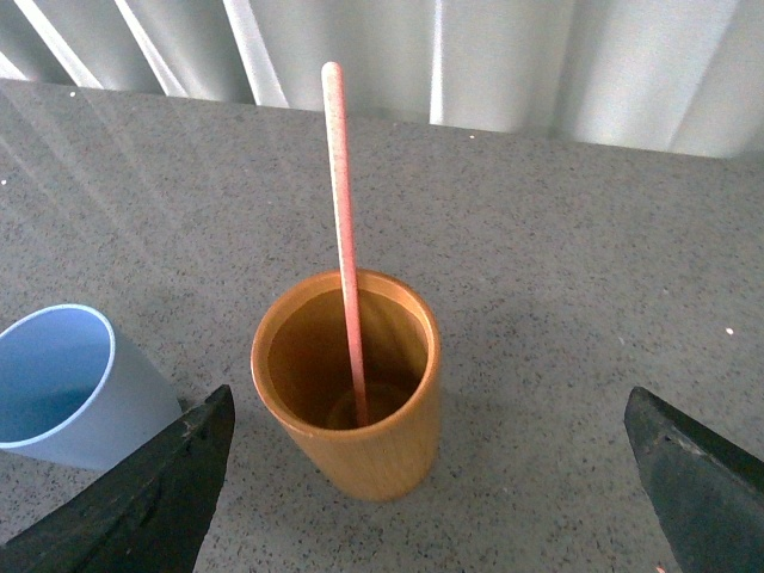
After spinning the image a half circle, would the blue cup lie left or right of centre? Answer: Right.
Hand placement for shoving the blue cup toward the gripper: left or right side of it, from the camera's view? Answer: Left.
